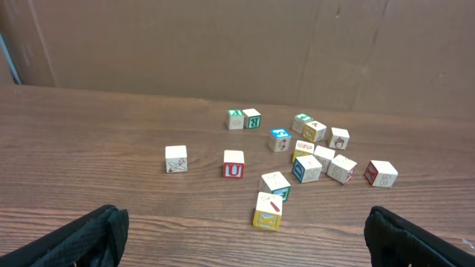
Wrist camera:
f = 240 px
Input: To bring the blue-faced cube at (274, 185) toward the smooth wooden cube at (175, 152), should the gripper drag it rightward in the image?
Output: no
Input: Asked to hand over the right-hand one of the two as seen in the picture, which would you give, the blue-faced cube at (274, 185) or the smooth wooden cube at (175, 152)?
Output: the blue-faced cube
